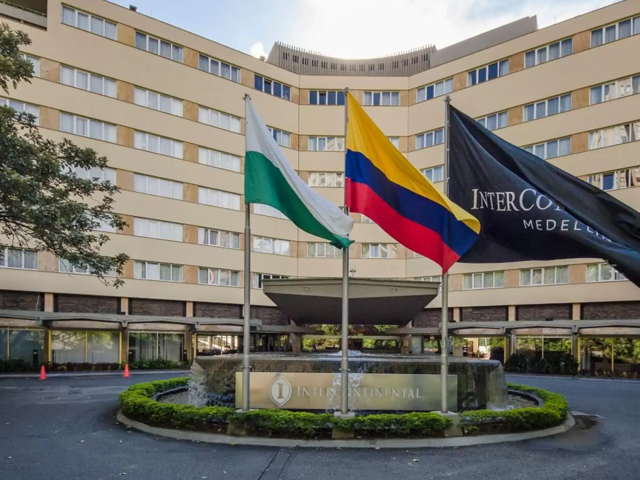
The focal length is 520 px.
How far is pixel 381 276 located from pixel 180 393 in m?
25.3

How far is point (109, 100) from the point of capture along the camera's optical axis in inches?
1333

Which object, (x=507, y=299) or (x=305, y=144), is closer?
(x=507, y=299)

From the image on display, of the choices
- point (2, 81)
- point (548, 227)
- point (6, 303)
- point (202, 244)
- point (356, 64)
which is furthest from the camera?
point (356, 64)

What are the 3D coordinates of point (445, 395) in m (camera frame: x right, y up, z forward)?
(2.47, -3.05, 9.91)

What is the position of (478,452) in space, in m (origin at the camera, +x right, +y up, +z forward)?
(2.76, -3.68, 8.69)

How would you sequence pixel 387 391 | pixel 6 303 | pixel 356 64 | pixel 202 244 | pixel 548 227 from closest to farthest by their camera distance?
pixel 548 227, pixel 387 391, pixel 6 303, pixel 202 244, pixel 356 64

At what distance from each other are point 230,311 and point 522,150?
30879 millimetres

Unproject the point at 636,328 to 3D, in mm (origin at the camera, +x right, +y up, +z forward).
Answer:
(17767, -4941, 27662)

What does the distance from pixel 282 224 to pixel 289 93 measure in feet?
35.8

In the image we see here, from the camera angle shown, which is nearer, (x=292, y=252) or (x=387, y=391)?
(x=387, y=391)

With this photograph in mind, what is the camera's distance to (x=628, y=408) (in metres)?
14.2

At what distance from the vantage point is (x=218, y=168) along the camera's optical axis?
3742 centimetres

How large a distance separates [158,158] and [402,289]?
21811 millimetres

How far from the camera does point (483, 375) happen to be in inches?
458

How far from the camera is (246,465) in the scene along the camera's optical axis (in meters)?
8.11

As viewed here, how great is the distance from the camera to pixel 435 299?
37613 mm

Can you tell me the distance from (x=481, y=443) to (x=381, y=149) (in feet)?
18.9

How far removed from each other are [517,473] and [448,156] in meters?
5.56

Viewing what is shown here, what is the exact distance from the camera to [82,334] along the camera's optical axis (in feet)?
107

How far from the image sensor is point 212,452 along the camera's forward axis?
900cm

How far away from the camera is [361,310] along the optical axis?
2564cm
